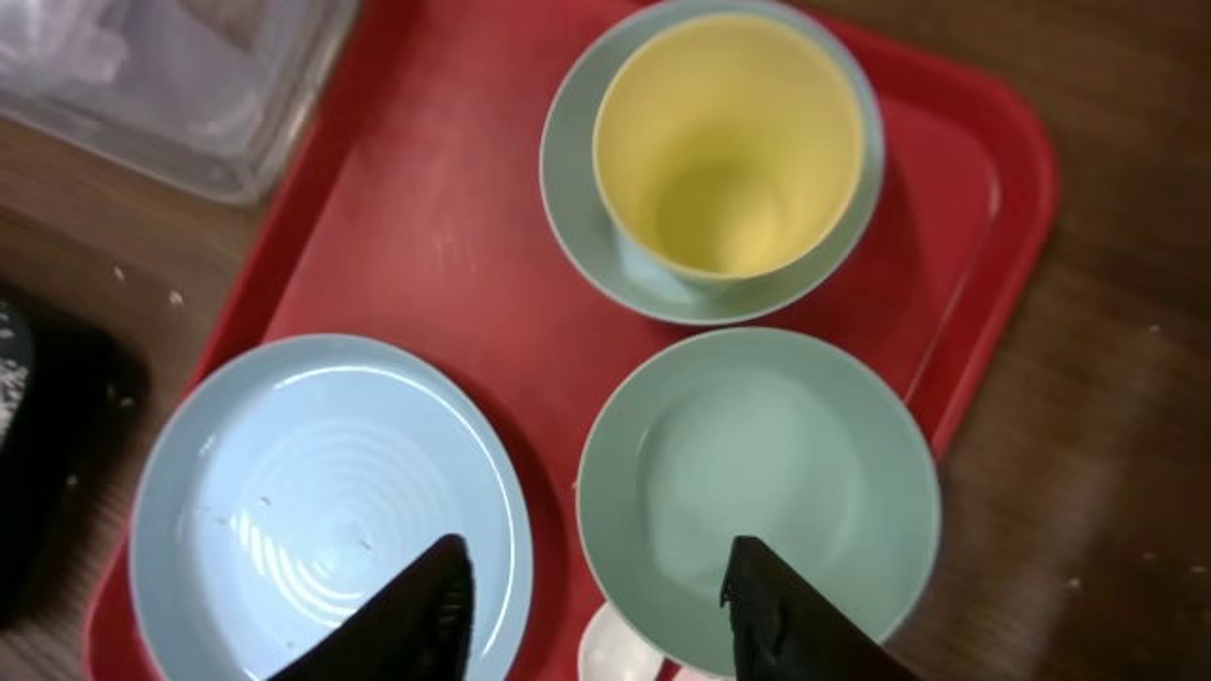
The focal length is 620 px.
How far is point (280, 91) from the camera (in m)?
0.29
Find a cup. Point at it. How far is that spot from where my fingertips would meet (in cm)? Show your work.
Where the fingertips would meet: pixel (598, 564), depth: about 9.5 cm
Cup: pixel (691, 157), depth: about 24.5 cm
Forward = object depth - fingertip depth = 24.5 - 9.5 = 15.0 cm
Right of the fingertips: about 3.7 cm
Down from the fingertips: about -10.7 cm
Distance = sqrt(forward^2 + right^2 + down^2) = sqrt(15.0^2 + 3.7^2 + (-10.7)^2) = 18.8 cm
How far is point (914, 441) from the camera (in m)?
0.20
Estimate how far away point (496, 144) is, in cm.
28.0
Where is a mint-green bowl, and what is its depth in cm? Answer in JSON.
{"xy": [754, 437], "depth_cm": 25.1}
